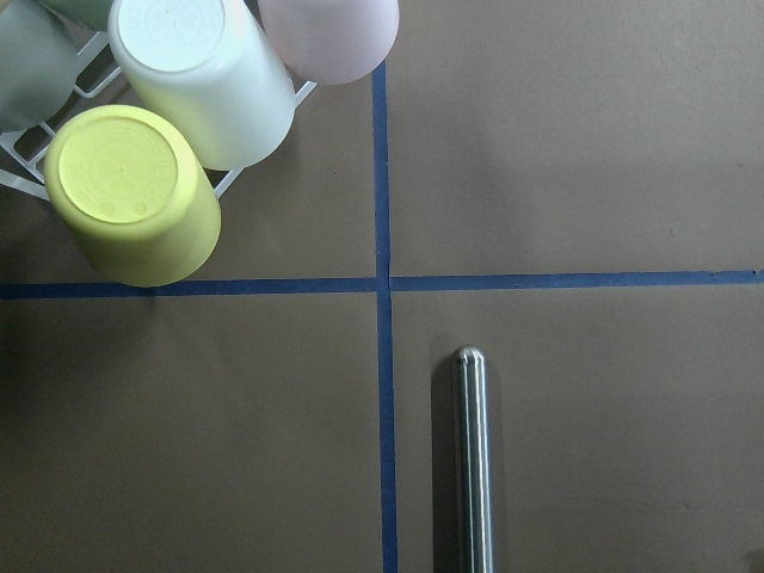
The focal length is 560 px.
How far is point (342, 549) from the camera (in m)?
0.369
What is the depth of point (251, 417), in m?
0.371
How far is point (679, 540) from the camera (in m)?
0.382
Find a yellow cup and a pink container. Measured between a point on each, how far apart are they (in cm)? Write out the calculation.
Yellow cup: at (128, 185), depth ≈ 22.1 cm
Pink container: at (330, 41), depth ≈ 27.2 cm
Offset across the image ≈ 11.0 cm
Depth offset = 27.2 - 22.1 = 5.1 cm
Distance = √(offset across the image² + depth offset²) = √(11.0² + 5.1²) = 12.1 cm
